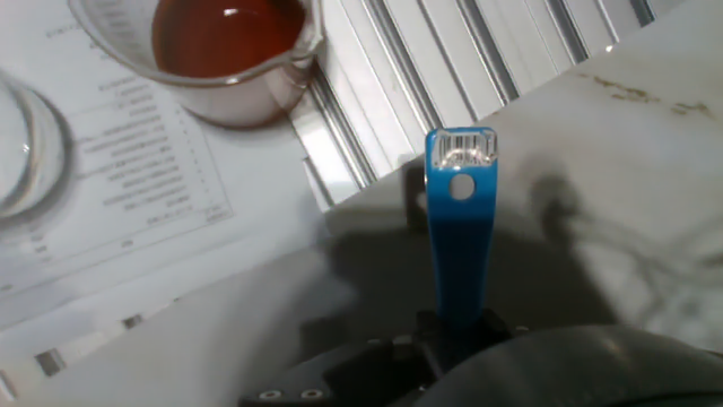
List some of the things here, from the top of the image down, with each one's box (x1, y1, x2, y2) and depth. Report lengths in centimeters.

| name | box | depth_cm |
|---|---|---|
| glass beaker | [69, 0, 323, 127] | 19.4 |
| white printed paper | [0, 0, 321, 343] | 25.2 |
| glass beaker | [0, 71, 64, 219] | 22.1 |

